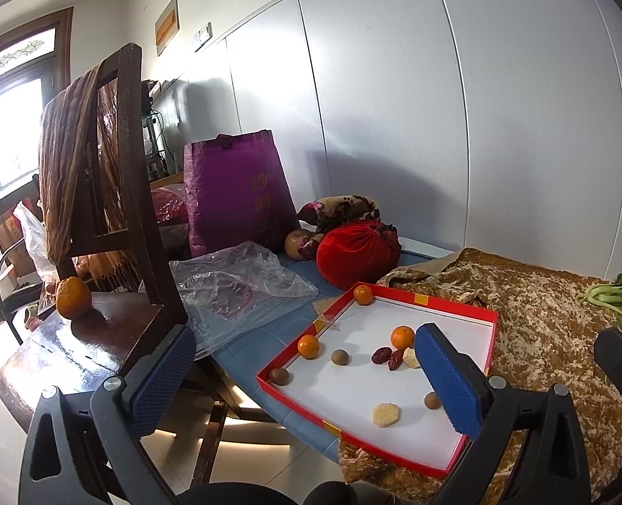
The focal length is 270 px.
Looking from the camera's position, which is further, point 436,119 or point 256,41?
point 256,41

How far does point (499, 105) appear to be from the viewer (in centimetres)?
36.5

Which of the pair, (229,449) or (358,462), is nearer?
(358,462)

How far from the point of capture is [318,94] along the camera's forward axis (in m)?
0.639

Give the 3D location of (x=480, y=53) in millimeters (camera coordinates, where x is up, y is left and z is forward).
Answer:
(395, -344, 332)

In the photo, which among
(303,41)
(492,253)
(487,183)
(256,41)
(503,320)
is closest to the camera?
(503,320)

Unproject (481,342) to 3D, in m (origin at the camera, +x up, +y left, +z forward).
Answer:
(-0.136, -0.257, 0.322)

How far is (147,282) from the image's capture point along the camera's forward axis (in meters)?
0.395

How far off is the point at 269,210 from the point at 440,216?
1.347 ft

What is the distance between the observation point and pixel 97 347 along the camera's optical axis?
0.306 meters

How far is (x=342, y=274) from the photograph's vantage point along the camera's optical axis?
0.520 m

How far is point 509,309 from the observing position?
14.39 inches

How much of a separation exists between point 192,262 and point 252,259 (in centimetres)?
14.3

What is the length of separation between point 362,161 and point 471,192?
29.1cm

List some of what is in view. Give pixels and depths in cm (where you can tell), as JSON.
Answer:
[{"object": "larger orange", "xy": [73, 297]}, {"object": "red-rimmed white tray", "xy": [459, 311], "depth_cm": 37.5}, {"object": "clear plastic bag", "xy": [240, 285]}, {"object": "dark wooden chair", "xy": [132, 182], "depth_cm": 35.0}]

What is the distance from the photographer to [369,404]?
281mm

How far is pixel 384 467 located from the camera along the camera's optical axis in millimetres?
199

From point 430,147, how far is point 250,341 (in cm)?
54.1
